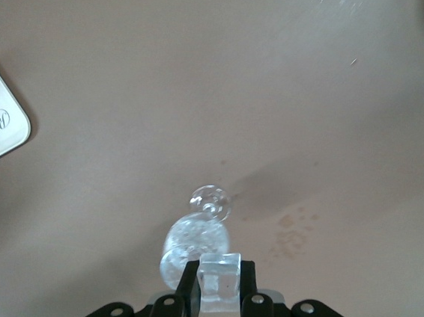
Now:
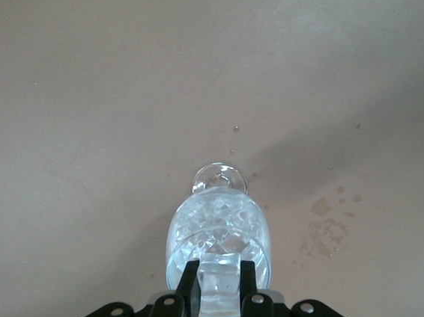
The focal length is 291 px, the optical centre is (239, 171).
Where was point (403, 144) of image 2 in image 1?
[351, 178]
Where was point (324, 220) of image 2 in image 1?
[288, 231]
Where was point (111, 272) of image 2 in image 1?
[130, 258]
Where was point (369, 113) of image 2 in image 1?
[325, 154]
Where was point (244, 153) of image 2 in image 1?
[229, 179]
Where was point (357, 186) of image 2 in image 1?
[314, 207]
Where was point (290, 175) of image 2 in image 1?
[263, 197]
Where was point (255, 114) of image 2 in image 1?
[238, 152]
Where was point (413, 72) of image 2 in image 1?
[360, 125]
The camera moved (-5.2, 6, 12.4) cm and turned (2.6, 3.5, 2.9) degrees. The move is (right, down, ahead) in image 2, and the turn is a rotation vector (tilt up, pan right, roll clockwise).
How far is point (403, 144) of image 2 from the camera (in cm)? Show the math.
Same point in image 1: (351, 178)
Lens distortion: small
Without the rotation = (351, 178) rotated by (-2.6, -3.5, -2.9) degrees = (332, 186)
Parallax in x = 332 - 403 = -71 px
Pixels from centre = 332 - 239 = 93 px
Depth = (focal length * move right - pixels from centre * move ahead) / parallax = (291 * (-5.2) - 93 * 12.4) / (-71) = (-1513.2 - 1153.2) / (-71) = -2666.4 / (-71) = 37.6 cm
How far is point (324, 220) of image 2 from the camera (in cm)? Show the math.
Same point in image 1: (288, 231)
Lens distortion: small
Without the rotation = (288, 231) rotated by (-2.6, -3.5, -2.9) degrees = (274, 242)
Parallax in x = 274 - 324 = -50 px
Pixels from centre = 274 - 239 = 35 px
Depth = (focal length * move right - pixels from centre * move ahead) / parallax = (291 * (-5.2) - 35 * 12.4) / (-50) = (-1513.2 - 434) / (-50) = -1947.2 / (-50) = 38.9 cm
